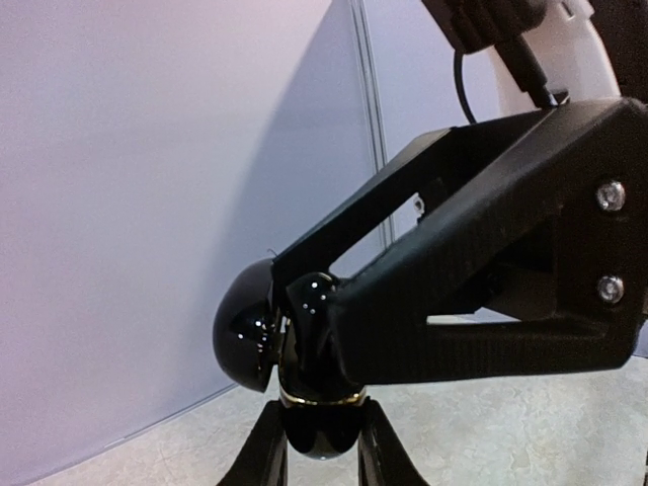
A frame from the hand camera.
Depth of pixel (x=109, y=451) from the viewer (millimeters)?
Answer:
453 mm or so.
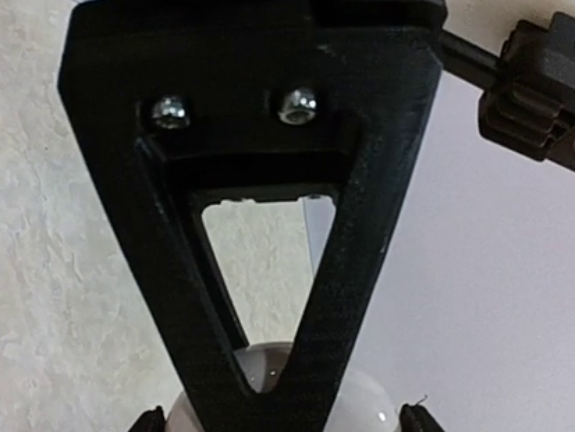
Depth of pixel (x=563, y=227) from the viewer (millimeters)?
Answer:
596 mm or so.
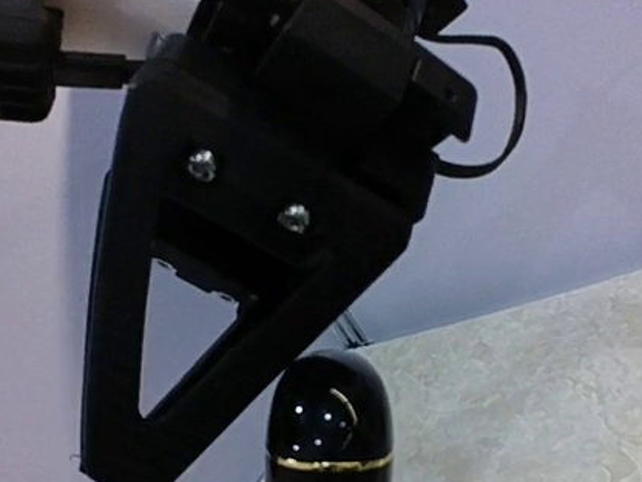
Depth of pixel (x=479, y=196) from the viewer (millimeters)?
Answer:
761 mm or so.
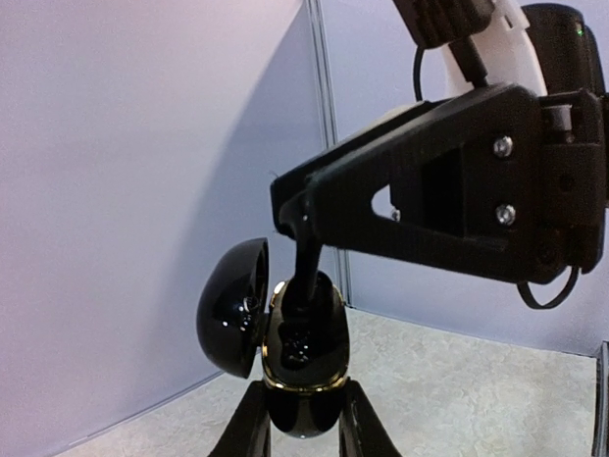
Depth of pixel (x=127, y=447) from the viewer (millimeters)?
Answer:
441 mm or so.
